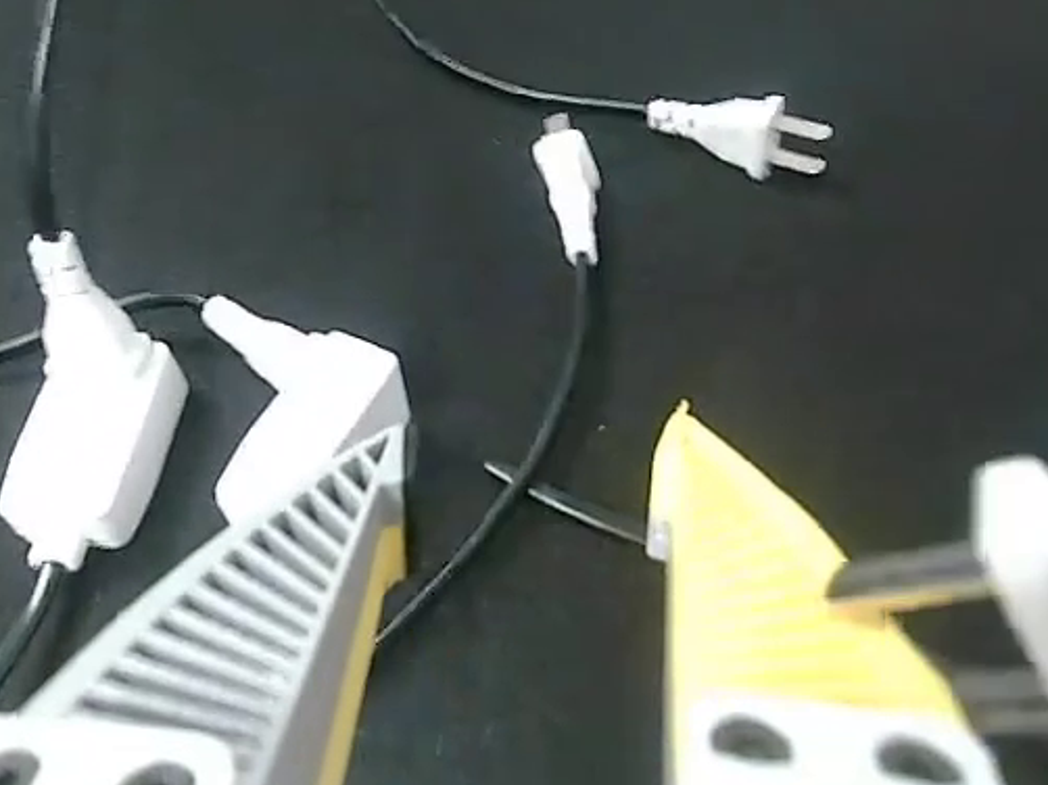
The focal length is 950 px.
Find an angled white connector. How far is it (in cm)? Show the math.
Position in the image: (742, 128)
Edges: (739, 98), (741, 167)
Apparent size = √((741 − 739)² + (167 − 98)²) = 69 px
Actual size ≈ 2.1 cm
Depth = focal length × actual size / apparent size = 950 × 2.1 / 69 = 28.9 cm
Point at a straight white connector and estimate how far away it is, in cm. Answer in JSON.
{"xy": [564, 163], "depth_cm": 27.9}
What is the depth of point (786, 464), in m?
0.231
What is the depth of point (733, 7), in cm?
35.1
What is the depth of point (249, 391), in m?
0.257
